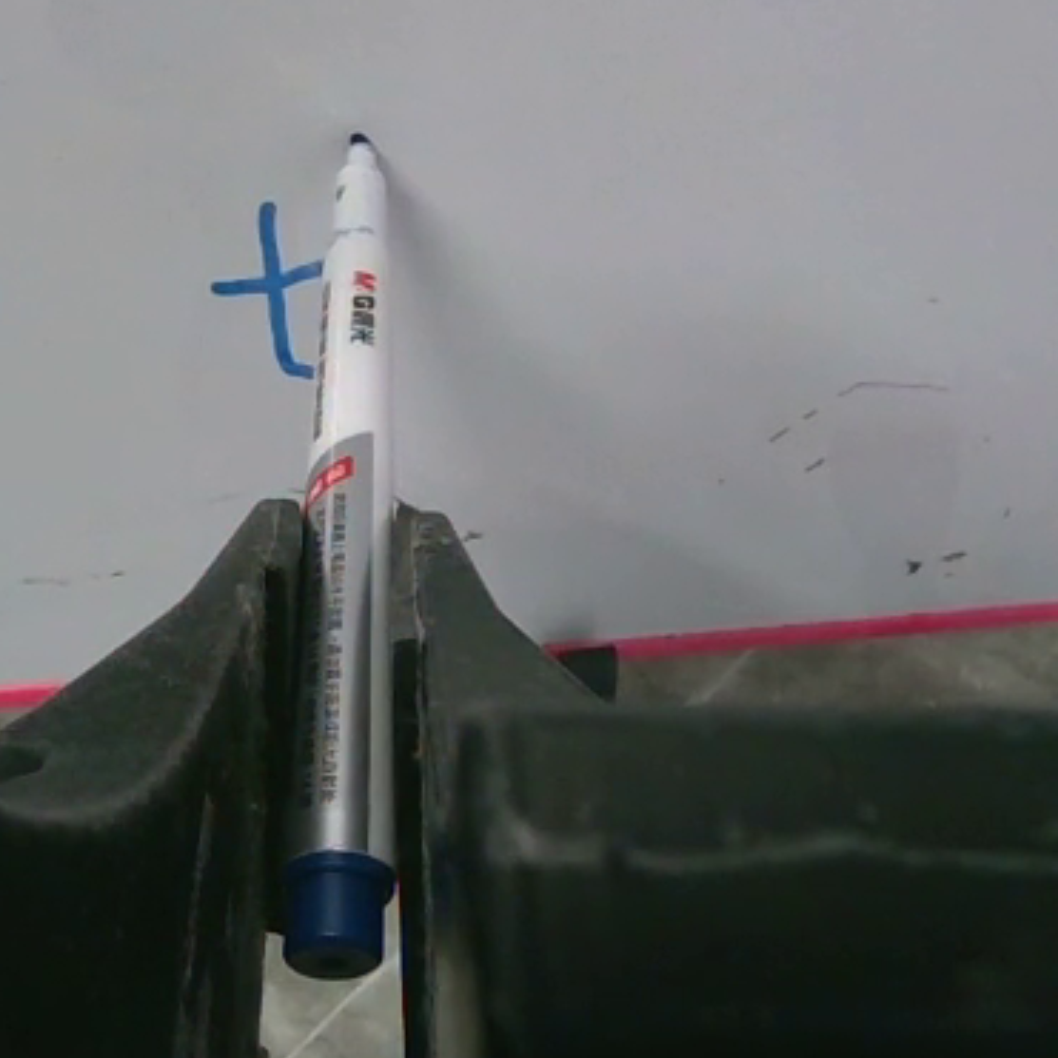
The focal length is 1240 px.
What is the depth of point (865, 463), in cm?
26.6
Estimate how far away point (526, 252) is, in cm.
22.2
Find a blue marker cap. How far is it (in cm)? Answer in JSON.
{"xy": [337, 885], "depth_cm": 10.1}
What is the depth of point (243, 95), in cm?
19.7
